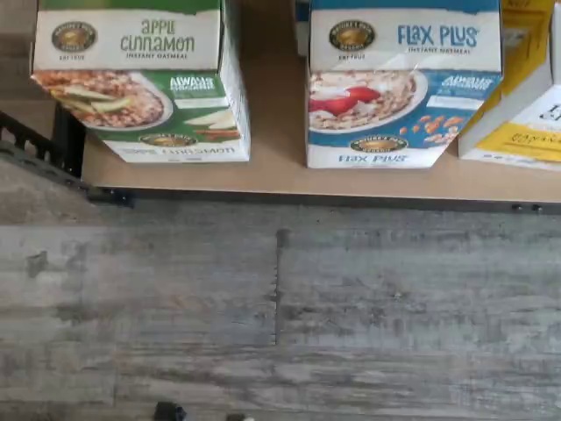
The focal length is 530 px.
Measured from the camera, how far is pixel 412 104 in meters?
0.387

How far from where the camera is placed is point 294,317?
598mm

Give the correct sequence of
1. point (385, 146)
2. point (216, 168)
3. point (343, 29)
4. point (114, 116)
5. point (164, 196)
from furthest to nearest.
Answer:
point (164, 196)
point (216, 168)
point (385, 146)
point (114, 116)
point (343, 29)

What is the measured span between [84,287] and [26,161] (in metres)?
0.225

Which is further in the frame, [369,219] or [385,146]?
[369,219]

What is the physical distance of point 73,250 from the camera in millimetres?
619

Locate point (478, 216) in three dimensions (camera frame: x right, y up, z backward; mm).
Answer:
(217, 4, -606)

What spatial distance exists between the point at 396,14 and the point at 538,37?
0.339 ft

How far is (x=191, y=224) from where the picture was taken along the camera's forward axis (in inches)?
24.32

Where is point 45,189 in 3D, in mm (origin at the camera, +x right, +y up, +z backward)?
(-288, 37, -630)

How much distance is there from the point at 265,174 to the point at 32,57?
24.8cm

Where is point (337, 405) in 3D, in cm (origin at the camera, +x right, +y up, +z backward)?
(5.5, -20.4, -58.4)

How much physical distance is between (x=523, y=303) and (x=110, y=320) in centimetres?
46.6

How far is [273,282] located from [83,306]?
219mm

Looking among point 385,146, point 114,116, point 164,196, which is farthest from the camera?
point 164,196

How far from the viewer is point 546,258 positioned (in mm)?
596

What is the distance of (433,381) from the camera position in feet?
1.915

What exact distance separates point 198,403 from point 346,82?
1.328 ft

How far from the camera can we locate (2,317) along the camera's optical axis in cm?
61.3

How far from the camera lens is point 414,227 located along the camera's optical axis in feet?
1.992

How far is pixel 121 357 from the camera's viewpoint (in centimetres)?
60.1

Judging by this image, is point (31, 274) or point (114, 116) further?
point (31, 274)

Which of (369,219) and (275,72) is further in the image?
(369,219)
